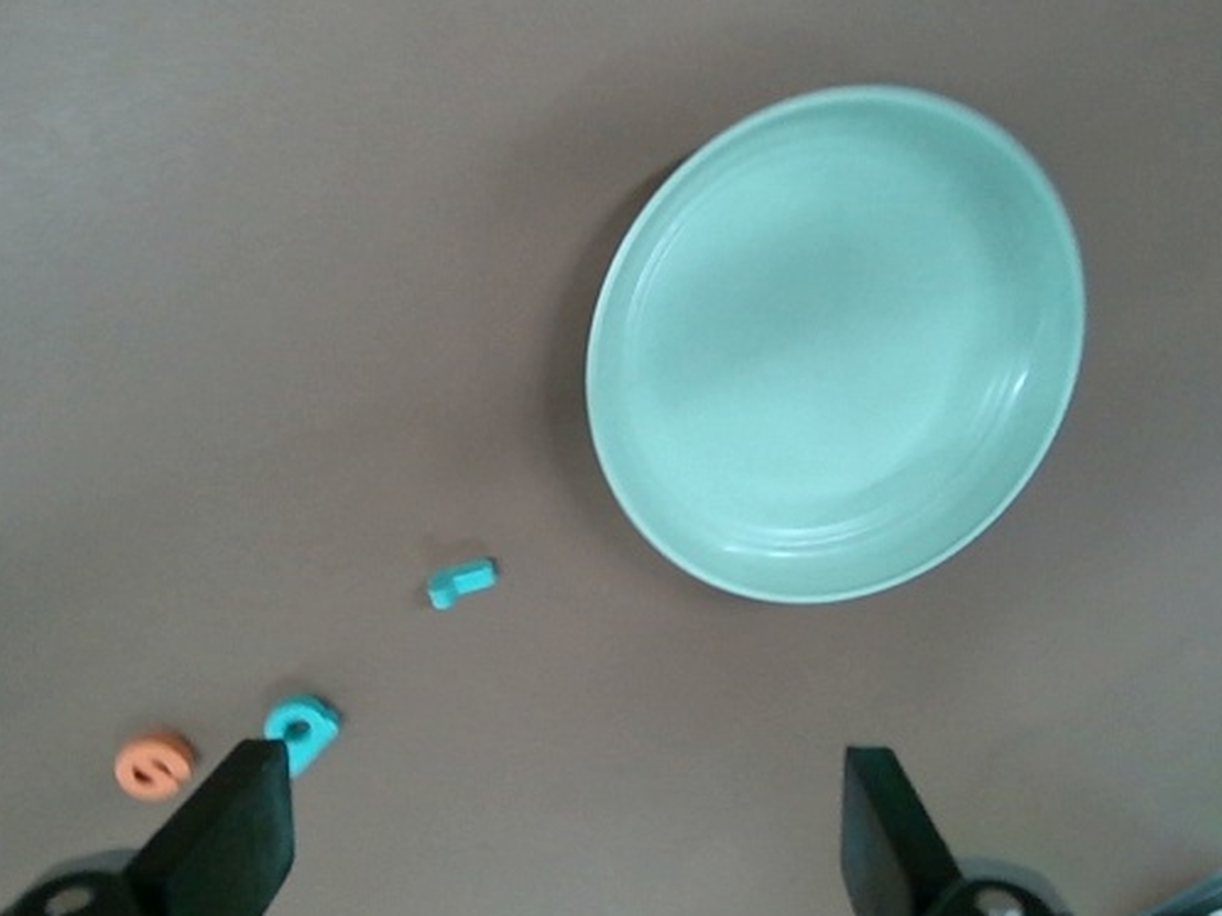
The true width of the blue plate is 19.6 centimeters.
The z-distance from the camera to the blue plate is 37.3 centimeters.
